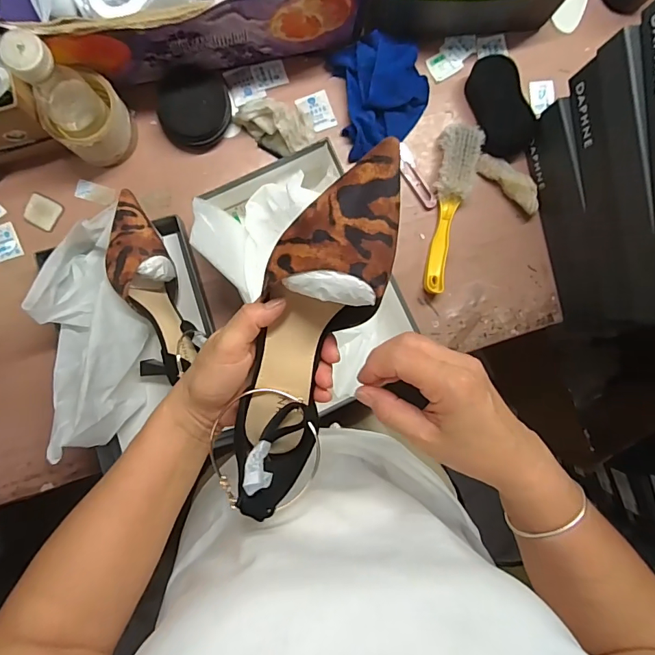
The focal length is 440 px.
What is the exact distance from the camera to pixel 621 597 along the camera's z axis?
0.308 meters

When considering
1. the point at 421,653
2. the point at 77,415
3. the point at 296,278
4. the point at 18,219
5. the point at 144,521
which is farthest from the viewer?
the point at 18,219

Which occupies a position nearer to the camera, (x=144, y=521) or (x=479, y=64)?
(x=144, y=521)

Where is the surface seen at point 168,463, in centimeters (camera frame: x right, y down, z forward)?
(-12.0, 10.3, 33.1)

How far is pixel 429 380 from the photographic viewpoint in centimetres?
28.1

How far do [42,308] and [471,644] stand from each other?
20.73 inches

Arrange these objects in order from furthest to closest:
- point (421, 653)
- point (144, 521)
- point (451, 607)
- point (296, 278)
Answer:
point (144, 521)
point (296, 278)
point (451, 607)
point (421, 653)

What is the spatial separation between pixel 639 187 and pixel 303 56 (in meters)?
0.441

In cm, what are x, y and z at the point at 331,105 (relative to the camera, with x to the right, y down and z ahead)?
(0.5, -30.9, 61.9)

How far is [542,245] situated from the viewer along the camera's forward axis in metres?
0.639

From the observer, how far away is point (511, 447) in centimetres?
29.1

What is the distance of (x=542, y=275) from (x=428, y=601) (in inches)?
20.37

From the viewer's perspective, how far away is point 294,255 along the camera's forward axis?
28.9cm

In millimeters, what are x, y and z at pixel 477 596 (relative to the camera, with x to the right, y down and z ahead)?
(85, 152, 249)

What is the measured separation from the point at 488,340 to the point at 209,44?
524 mm

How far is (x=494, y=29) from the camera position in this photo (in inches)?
24.44

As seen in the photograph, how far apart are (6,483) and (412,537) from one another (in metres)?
0.556

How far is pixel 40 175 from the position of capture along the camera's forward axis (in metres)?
0.575

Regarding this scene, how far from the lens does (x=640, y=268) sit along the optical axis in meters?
0.470

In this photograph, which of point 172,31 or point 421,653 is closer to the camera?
point 421,653

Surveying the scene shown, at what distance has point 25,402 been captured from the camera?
1.935 feet

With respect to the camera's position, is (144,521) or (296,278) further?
(144,521)

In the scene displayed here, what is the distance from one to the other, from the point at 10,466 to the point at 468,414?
23.63 inches
